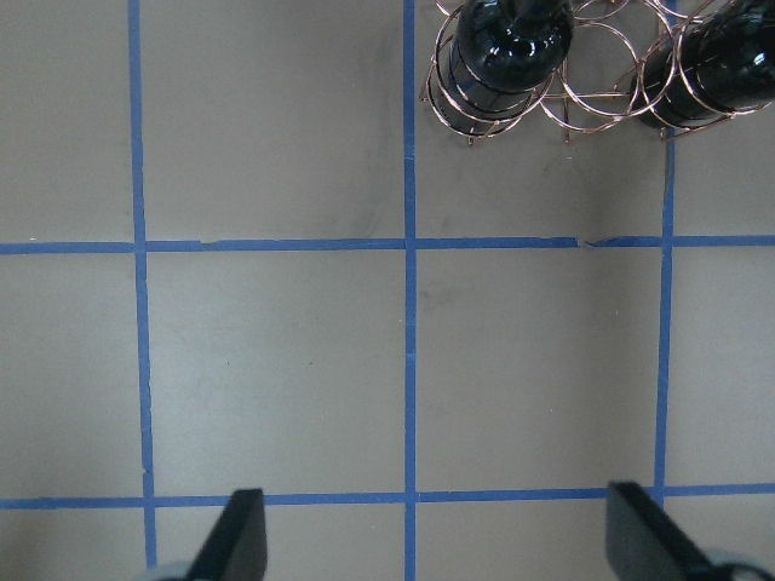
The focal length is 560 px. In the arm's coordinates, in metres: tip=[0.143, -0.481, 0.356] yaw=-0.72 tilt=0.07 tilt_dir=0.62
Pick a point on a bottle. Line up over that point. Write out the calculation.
Bottle: at (510, 42)
Where the gripper would land: (398, 344)
Gap right in the image ≈ 0.065 m
Gap up in the image ≈ 0.201 m
Image right, in the arm's axes = (cos(yaw), sin(yaw)) = (cos(-0.72), sin(-0.72)) = (0.752, -0.659)
Image up, in the arm's axes = (-sin(yaw), cos(yaw)) = (0.659, 0.752)
Move = gap right × image right + gap up × image up = 0.065 × (0.752, -0.659) + 0.201 × (0.659, 0.752) = (0.181, 0.108) m
Target = tip + move = (0.143, -0.481) + (0.181, 0.108) = (0.324, -0.373) m
Length of the move = √(0.181² + 0.108²) = 0.211 m
Lined up before the move (within 0.02 m)? 0.211 ≥ 0.02, so no
